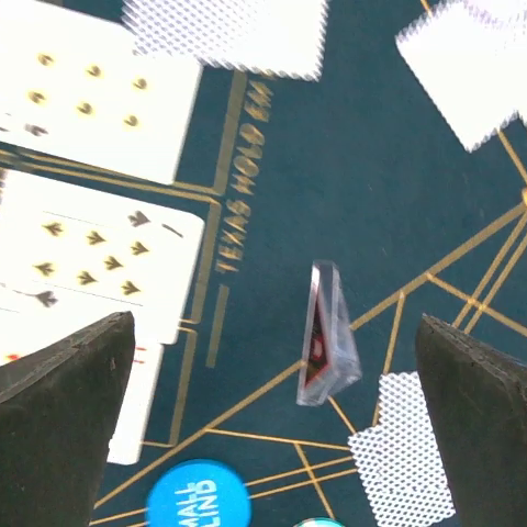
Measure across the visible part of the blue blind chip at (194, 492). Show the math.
Real span ≈ 4.8 cm
Opposite edges: (149, 492), (247, 492)
Apparent span = 247 - 149 = 98 px
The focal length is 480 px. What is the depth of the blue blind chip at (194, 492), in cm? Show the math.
Distance from the camera = focal length × real span / apparent span = 480 × 4.8 / 98 = 23.5 cm
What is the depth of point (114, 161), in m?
0.22
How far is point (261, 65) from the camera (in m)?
0.22
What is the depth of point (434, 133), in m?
0.23
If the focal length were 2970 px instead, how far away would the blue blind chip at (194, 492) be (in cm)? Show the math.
Distance from the camera = focal length × real span / apparent span = 2970 × 4.8 / 98 = 145.5 cm
